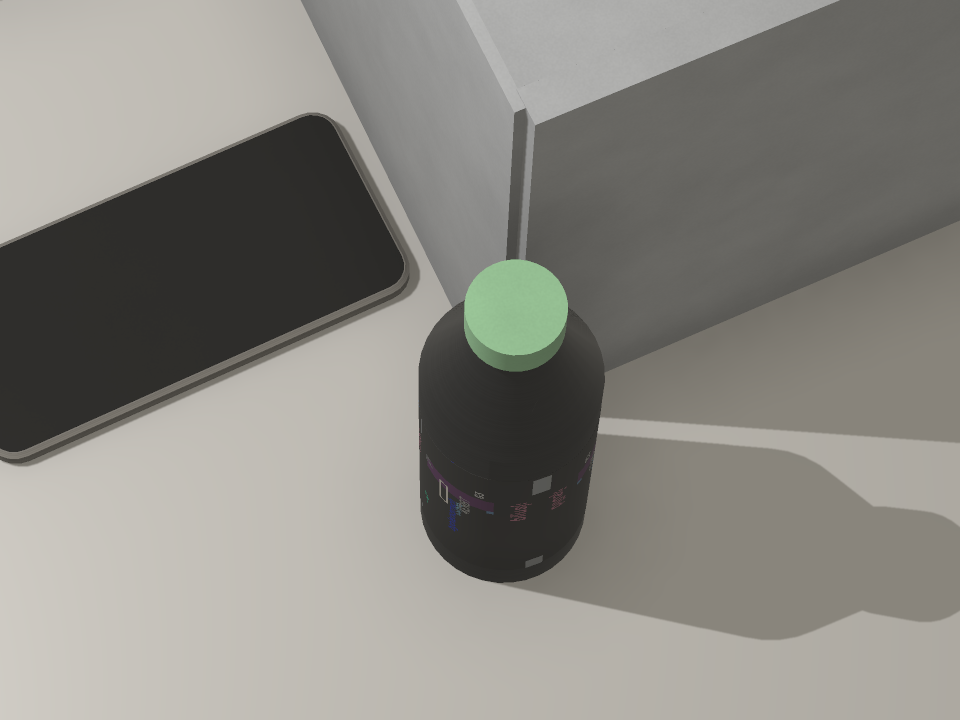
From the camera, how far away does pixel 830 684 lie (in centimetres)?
97.7

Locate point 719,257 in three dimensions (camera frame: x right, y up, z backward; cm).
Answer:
(8.0, 3.4, -96.3)

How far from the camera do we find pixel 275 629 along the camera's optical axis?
3.219 ft

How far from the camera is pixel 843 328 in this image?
1025 mm

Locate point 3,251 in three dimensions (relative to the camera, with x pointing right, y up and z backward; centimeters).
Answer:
(-16.9, 3.8, -102.2)

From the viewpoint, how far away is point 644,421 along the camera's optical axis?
1.011m

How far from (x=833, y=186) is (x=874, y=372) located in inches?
3.74

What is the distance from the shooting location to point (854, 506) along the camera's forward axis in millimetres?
1000

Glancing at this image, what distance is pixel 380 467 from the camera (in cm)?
100.3

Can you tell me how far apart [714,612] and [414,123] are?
0.196 meters

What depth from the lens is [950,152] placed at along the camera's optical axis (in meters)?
0.971

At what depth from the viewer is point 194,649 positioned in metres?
0.978

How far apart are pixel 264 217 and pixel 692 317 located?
6.17 inches

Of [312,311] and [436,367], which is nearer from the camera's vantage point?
[436,367]

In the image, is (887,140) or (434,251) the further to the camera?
(434,251)

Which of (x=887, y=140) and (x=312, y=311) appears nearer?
(x=887, y=140)

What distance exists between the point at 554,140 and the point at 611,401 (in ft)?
0.703
